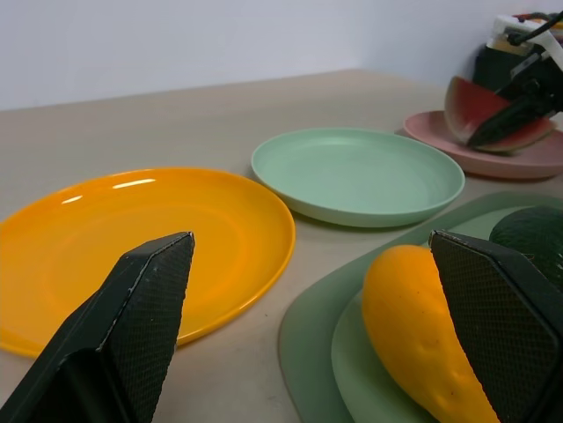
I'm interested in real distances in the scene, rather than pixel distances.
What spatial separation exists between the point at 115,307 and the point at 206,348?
4.74 inches

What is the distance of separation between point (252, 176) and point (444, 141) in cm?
24.6

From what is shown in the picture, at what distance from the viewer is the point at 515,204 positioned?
30.1 centimetres

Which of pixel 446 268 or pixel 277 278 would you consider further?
pixel 277 278

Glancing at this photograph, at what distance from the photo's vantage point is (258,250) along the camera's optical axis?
233mm

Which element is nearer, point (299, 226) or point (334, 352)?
point (334, 352)

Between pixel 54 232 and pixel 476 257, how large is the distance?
27.3 cm

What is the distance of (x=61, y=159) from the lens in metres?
0.377

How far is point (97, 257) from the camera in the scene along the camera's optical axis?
9.07 inches

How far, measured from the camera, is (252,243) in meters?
0.241

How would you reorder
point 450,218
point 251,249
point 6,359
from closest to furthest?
point 6,359, point 251,249, point 450,218

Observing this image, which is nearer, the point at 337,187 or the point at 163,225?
the point at 163,225

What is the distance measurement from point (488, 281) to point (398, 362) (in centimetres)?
6.6

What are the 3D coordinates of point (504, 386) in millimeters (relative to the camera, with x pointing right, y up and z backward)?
(45, -35, -70)

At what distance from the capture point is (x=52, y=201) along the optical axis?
0.888ft

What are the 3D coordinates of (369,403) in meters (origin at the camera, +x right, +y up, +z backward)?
(0.035, -0.078, -0.142)

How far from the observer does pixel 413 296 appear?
0.422 feet

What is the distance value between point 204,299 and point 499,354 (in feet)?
0.513

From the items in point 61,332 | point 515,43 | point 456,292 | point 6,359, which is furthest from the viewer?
point 515,43

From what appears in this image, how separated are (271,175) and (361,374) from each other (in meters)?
0.216

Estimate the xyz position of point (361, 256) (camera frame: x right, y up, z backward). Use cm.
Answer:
(5.2, -2.9, -23.3)

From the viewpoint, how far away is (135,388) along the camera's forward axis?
65mm

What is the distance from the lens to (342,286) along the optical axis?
20.6cm
